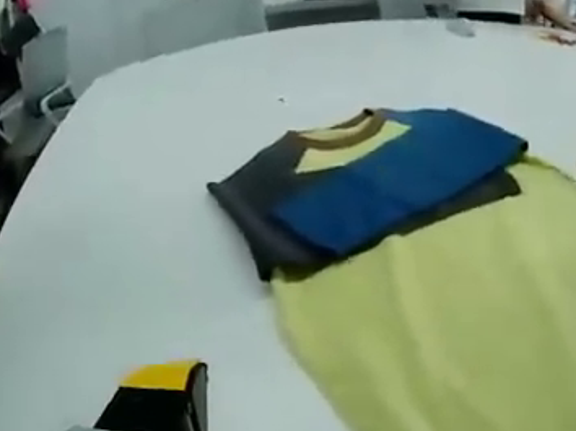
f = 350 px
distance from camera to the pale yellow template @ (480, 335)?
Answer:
About 20.0 cm.
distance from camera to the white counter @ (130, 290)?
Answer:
About 28.0 cm.
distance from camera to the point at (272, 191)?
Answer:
About 34.7 cm.
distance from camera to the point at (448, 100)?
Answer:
About 48.7 cm.
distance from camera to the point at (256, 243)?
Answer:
About 28.2 cm.
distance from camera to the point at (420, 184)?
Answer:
About 32.3 cm.
